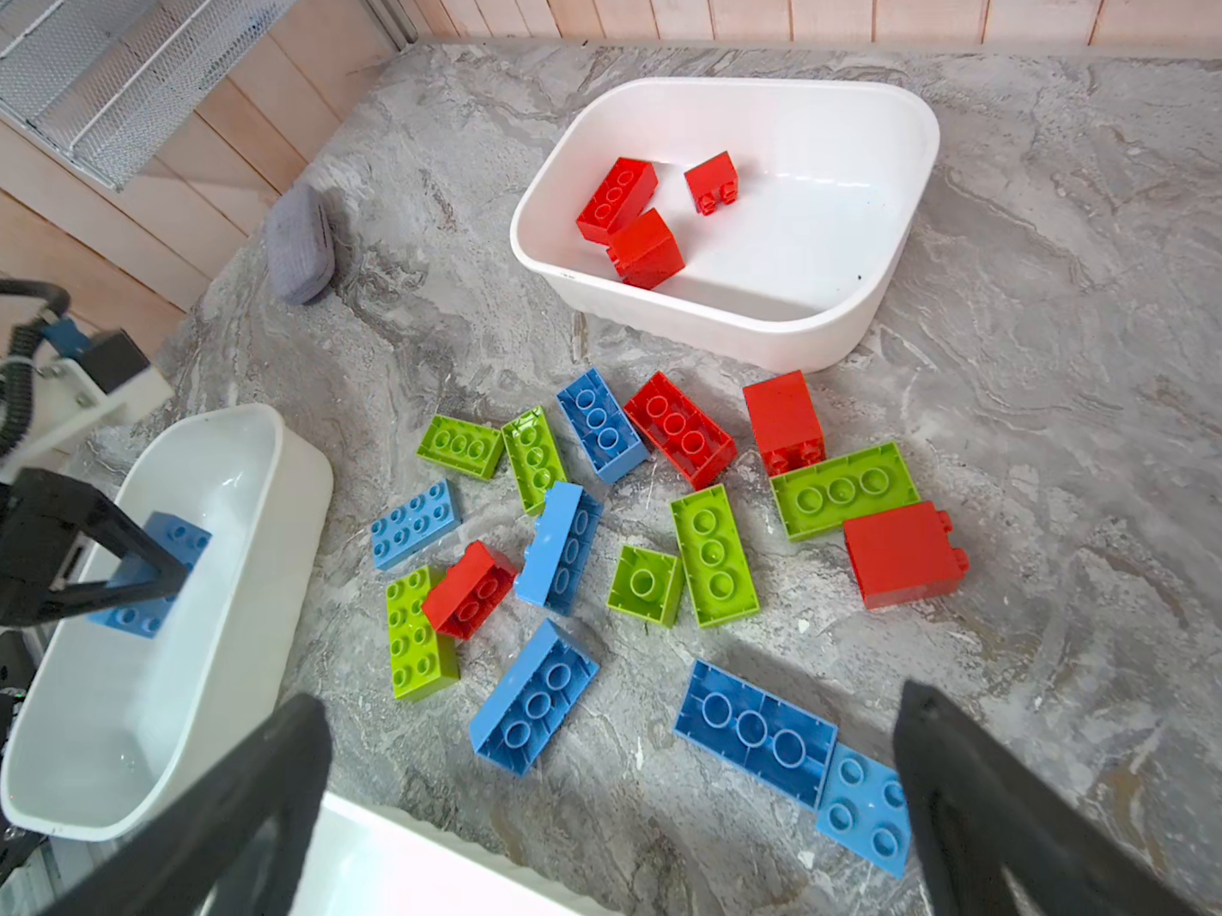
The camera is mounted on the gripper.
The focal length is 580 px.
- From the blue brick located at [525, 711] to the lime green brick located at [422, 650]: what is the 3D move in camera-relative left/right, up/down and forward/back?
- Left 6.5 cm / up 0.9 cm / forward 4.6 cm
- Is the blue brick located at [525, 711] too wide to fit between the fingers when they open to 2 cm? Write 1 for yes and 0 for no.
- 1
